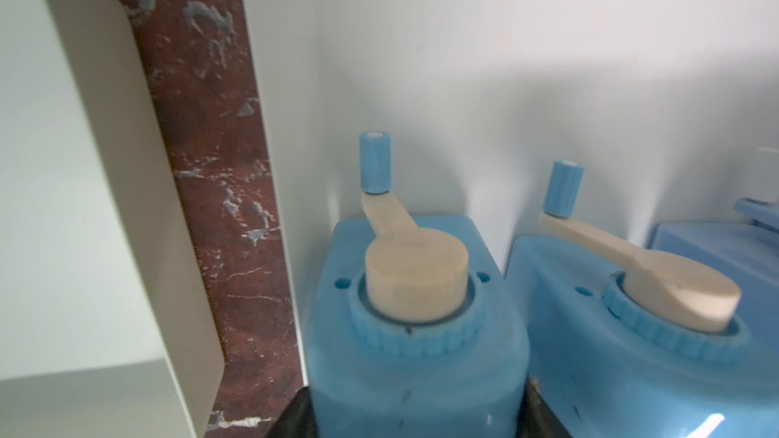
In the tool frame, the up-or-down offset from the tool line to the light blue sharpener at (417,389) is 2.7 cm up.
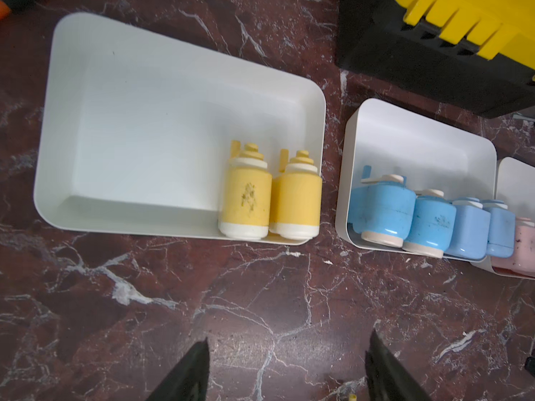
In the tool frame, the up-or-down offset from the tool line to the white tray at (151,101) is 7.0 cm up.
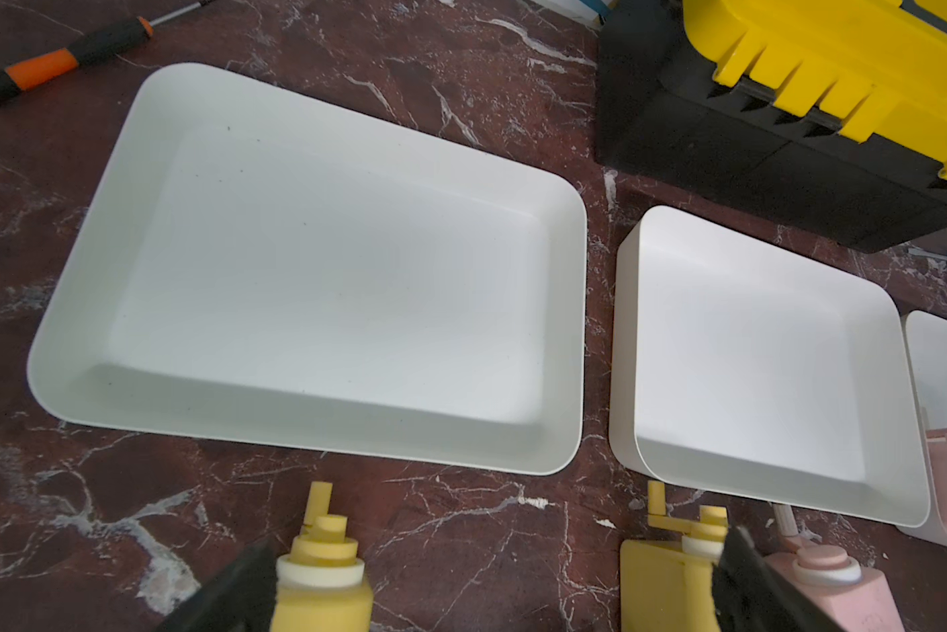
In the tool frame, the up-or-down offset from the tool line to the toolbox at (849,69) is 8.4 cm up.
